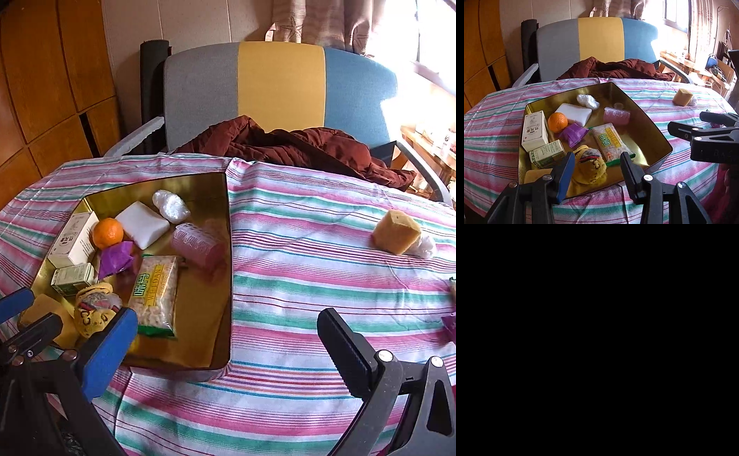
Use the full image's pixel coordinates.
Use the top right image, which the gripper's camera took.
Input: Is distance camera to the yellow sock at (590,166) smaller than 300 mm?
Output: yep
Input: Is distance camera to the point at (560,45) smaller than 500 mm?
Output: nope
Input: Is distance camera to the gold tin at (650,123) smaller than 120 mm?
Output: nope
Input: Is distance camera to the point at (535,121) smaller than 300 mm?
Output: yep
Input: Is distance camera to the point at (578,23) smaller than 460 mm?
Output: nope
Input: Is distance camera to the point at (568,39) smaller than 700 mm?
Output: nope
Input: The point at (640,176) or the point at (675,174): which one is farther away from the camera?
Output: the point at (675,174)
